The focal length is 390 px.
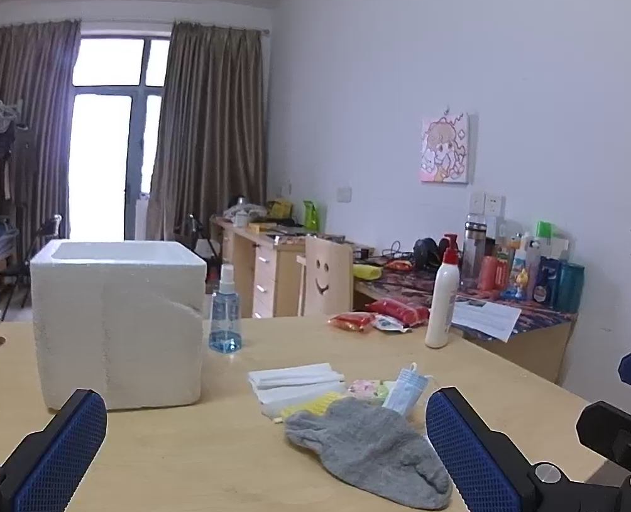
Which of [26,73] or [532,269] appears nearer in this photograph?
[532,269]

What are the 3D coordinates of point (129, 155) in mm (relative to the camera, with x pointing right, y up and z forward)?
(-1808, 1025, 3432)

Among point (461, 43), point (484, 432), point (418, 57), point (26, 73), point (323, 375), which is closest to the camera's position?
point (484, 432)

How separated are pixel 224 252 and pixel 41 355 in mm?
2737

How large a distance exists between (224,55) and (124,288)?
12.675ft

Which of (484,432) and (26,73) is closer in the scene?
(484,432)

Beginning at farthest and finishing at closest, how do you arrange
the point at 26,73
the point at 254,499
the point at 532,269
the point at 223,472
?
the point at 26,73 > the point at 532,269 > the point at 223,472 > the point at 254,499

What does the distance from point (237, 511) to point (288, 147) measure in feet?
10.704

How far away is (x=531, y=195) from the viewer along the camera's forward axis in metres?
1.189

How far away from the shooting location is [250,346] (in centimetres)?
57.9

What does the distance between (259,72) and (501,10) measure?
116.98 inches

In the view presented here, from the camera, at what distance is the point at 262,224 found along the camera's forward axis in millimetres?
2697

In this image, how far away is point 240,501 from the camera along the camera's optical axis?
0.253 m

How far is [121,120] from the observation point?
334.9 centimetres

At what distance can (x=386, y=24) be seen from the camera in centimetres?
190.4

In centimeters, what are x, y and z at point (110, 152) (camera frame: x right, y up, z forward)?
(-199.1, 105.6, 335.8)

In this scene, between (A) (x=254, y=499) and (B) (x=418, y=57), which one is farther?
(B) (x=418, y=57)

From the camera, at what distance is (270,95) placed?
12.206 feet

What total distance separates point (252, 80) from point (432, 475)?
398.4cm

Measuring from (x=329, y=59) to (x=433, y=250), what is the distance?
183.3 cm

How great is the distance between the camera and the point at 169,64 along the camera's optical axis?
3.290 m

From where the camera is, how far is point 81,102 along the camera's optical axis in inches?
123.09

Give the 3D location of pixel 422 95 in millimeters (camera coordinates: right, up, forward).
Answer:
(527, 762, 1694)
